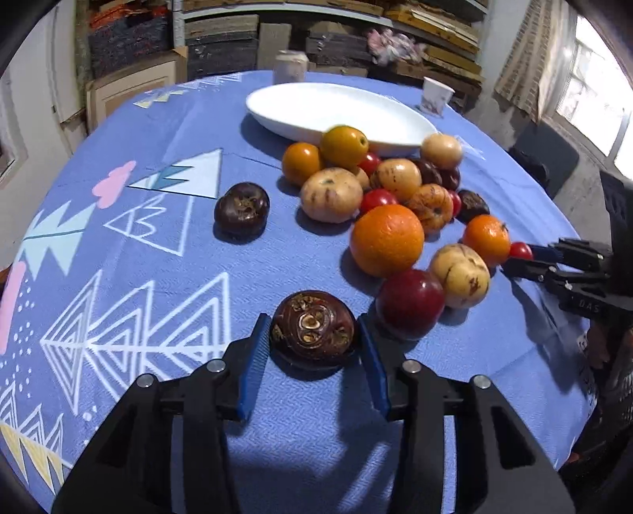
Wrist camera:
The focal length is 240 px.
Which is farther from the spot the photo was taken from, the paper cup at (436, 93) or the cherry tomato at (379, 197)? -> Comparing the paper cup at (436, 93) with the cherry tomato at (379, 197), the object at greater depth is the paper cup.
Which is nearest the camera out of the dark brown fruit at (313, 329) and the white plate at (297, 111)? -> Comparing the dark brown fruit at (313, 329) with the white plate at (297, 111), the nearer to the camera is the dark brown fruit.
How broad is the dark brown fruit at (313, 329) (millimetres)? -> The dark brown fruit at (313, 329) measures 41 millimetres across.
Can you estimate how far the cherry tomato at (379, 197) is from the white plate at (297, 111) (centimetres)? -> A straight line from the white plate at (297, 111) to the cherry tomato at (379, 197) would be 22.9 centimetres long.
